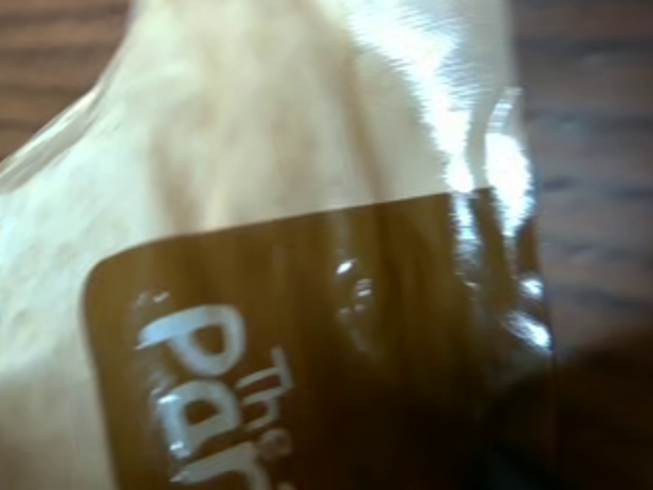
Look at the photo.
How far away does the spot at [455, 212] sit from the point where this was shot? 9.9 centimeters.
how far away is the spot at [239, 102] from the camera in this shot 10.6 centimeters.
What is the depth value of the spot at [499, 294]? 9.9 centimeters.
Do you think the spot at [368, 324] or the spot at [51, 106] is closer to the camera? The spot at [368, 324].
